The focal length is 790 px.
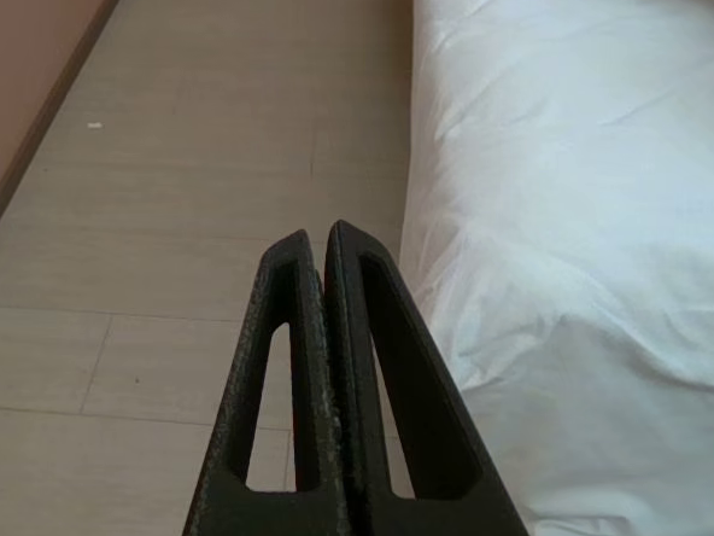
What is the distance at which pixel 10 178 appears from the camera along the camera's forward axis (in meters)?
1.372

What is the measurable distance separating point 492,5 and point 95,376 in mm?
737

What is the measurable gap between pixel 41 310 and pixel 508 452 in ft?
2.858

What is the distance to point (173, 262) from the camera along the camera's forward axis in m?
1.320

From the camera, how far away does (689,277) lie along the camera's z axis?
0.519 metres

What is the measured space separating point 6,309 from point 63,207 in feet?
0.915

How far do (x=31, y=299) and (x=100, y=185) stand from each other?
0.327 metres

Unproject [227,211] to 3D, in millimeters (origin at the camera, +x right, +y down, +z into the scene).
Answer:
(-242, -104, 1438)

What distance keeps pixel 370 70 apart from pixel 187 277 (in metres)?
0.809

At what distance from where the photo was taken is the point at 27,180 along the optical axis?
4.736ft

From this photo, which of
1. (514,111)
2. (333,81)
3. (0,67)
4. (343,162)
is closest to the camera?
(514,111)

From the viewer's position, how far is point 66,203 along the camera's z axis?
4.619 ft

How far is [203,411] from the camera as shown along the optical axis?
1.087m

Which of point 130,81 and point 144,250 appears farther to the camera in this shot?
point 130,81

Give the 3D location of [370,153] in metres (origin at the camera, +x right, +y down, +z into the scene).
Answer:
(0.024, -0.230, 1.614)

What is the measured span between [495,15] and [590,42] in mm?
101

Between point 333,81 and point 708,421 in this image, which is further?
point 333,81

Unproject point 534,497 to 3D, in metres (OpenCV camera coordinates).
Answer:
(0.133, 0.175, 0.611)

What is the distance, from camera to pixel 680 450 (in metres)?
0.571

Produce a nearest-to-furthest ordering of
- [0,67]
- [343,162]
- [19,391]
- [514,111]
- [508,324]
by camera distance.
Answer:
[508,324]
[514,111]
[19,391]
[0,67]
[343,162]

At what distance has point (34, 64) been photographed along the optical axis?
146.7 cm

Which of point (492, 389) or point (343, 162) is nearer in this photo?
point (492, 389)

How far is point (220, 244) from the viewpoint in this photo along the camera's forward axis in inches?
53.75
